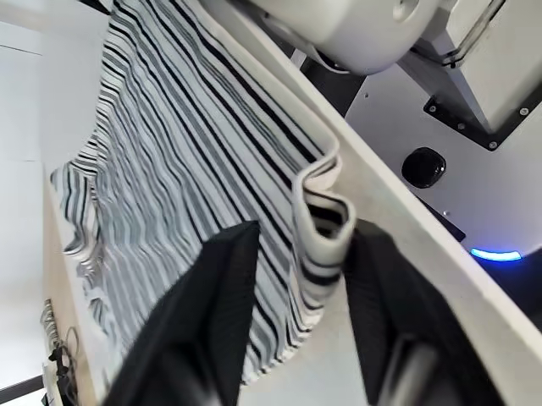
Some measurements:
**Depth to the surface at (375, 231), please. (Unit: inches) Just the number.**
3.0

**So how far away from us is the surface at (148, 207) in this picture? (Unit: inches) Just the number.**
8.6

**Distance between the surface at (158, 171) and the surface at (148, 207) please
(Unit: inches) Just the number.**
1.5

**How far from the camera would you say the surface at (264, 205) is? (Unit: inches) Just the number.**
5.1

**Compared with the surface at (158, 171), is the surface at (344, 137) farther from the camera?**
No

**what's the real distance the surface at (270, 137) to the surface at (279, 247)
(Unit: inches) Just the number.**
2.1

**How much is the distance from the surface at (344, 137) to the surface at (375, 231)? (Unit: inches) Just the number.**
1.8

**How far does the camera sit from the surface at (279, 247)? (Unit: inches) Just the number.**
4.9

